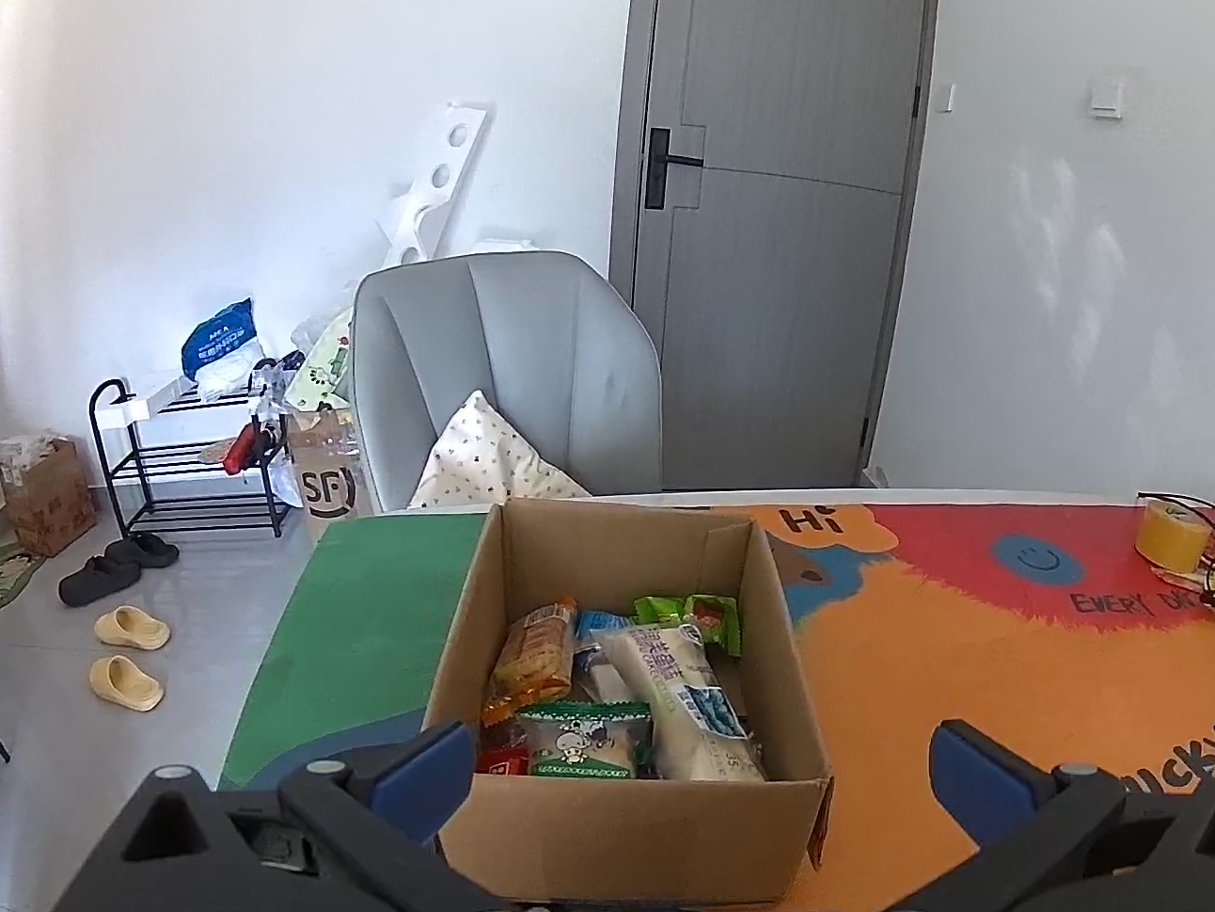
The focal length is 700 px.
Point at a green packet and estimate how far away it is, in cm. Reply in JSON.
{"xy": [569, 738], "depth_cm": 29.6}
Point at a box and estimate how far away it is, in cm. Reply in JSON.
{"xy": [527, 836], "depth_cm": 24.0}
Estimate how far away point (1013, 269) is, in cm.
138.9
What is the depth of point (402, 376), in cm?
79.3
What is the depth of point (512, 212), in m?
1.640
